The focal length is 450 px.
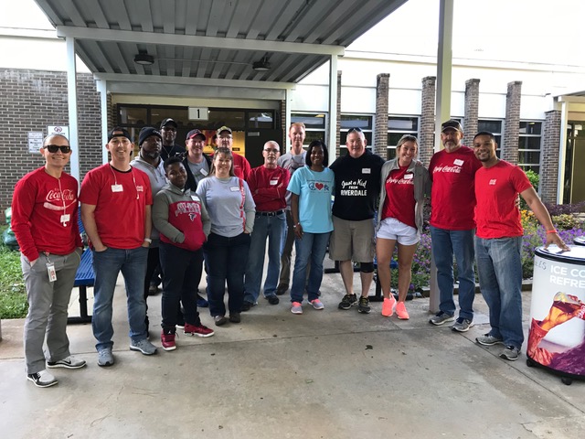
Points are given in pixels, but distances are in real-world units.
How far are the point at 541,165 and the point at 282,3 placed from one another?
1421 cm

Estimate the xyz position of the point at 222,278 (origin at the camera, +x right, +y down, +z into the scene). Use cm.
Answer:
(-71, 60, 450)

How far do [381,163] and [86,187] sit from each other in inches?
117

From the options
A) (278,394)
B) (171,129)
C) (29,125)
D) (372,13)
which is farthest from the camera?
(29,125)

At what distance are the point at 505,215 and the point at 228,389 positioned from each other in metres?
2.65

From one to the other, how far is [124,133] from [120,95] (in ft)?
32.6

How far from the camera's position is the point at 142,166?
4.10 meters

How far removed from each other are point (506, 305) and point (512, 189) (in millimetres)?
1009

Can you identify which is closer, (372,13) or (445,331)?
(445,331)

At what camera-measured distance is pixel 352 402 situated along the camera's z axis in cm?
309

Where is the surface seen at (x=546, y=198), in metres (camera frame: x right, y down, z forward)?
(9.43, -0.80, 16.55)

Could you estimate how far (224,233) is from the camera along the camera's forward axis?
437cm

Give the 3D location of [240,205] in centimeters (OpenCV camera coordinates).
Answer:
(-52, -14, 445)

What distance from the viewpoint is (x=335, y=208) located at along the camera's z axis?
4.98m

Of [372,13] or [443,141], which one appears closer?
[443,141]

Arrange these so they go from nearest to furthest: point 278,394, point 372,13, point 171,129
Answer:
1. point 278,394
2. point 171,129
3. point 372,13

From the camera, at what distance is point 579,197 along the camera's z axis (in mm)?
17172

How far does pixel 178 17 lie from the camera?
6.83m

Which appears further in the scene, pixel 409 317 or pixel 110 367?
pixel 409 317

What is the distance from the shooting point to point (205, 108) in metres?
13.0

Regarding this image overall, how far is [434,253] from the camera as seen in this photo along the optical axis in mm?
4645

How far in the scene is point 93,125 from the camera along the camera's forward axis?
40.1 feet

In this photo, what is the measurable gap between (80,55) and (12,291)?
521 cm
